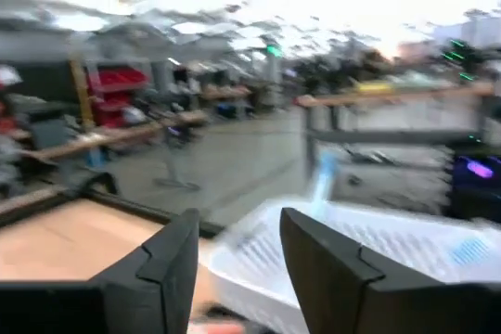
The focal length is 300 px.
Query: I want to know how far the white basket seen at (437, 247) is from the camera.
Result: About 9.6 in
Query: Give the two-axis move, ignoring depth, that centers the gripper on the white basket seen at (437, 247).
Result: Right by 6.9 in, down by 3.6 in
